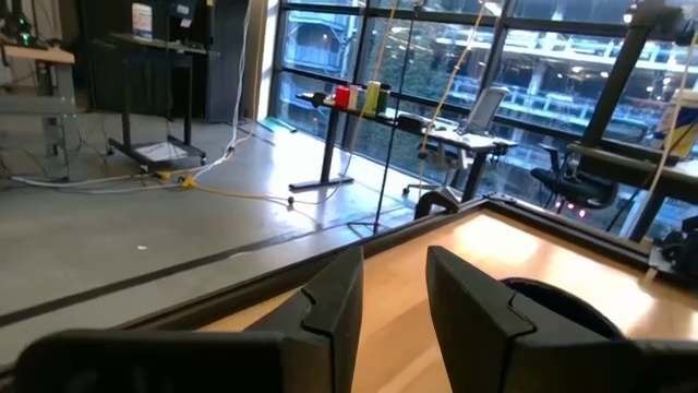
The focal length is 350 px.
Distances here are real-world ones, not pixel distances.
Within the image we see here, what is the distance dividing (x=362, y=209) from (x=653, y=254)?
7.461 ft

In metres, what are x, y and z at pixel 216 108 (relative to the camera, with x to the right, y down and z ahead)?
(-1.541, -1.030, 3.995)

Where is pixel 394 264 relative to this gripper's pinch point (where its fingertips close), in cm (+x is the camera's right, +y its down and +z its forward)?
(4.8, 7.0, 37.6)

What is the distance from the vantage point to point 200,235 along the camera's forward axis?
2.04 metres

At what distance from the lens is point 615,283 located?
1.866ft

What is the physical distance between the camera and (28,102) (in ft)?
6.85

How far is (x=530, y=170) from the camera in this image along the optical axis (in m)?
2.95

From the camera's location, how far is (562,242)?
2.263 feet

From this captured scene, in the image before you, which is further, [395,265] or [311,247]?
[311,247]

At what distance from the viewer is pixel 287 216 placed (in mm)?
2482

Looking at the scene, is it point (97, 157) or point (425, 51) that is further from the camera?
point (425, 51)

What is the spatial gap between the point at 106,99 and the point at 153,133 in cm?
74.0

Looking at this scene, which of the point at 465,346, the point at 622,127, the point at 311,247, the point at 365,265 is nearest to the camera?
the point at 465,346

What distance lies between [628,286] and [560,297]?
1.187ft

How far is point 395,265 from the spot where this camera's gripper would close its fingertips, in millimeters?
383

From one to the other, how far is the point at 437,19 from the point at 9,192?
3.53 m

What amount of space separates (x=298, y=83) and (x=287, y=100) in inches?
11.80

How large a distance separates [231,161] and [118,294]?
195.6 centimetres

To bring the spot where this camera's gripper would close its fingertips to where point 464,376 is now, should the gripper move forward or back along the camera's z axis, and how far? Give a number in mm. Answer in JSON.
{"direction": "back", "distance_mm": 32}

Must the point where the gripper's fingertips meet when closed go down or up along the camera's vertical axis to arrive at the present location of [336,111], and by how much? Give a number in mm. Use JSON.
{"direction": "up", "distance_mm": 722}

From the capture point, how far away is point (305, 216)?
2540mm

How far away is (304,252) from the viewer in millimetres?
2086

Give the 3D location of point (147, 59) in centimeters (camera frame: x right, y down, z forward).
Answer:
(-156.4, -107.0, 267.7)

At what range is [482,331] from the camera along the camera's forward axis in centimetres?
6.9

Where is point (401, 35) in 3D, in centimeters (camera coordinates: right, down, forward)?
(49.9, -164.3, 352.6)

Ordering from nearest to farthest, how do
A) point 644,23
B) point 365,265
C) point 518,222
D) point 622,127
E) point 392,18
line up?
point 365,265, point 518,222, point 644,23, point 622,127, point 392,18
